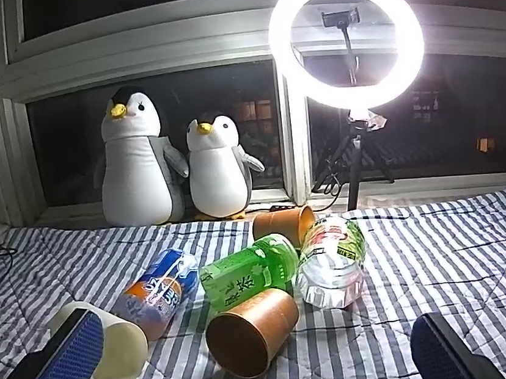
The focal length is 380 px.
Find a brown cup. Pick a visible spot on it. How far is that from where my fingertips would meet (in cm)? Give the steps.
Where the fingertips would meet: pixel (258, 308), depth ≈ 12.9 cm
Brown cup: pixel (261, 334), depth ≈ 33.1 cm
Ahead = object depth − fingertip depth = 33.1 − 12.9 = 20.2 cm
Right of the fingertips ≈ 0.5 cm
Down from the fingertips ≈ 8.2 cm
Total distance = √(ahead² + right² + down²) = √(20.2² + 0.5² + 8.2²) = 21.8 cm
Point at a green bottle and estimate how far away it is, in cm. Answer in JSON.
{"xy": [265, 265], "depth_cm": 47.2}
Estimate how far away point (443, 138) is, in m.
0.80
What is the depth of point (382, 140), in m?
0.82
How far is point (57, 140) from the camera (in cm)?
87.4
